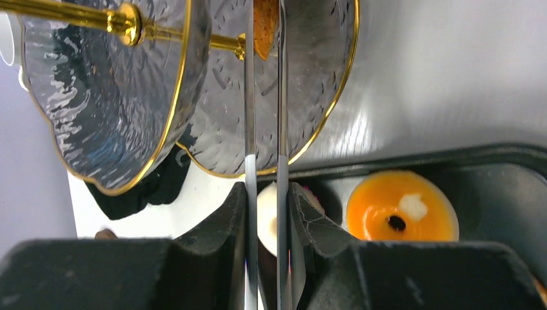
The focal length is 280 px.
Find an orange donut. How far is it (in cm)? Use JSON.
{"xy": [399, 208], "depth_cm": 17.6}
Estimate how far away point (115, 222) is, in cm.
51.0
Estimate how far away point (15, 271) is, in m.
0.032
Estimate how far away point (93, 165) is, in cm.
17.7
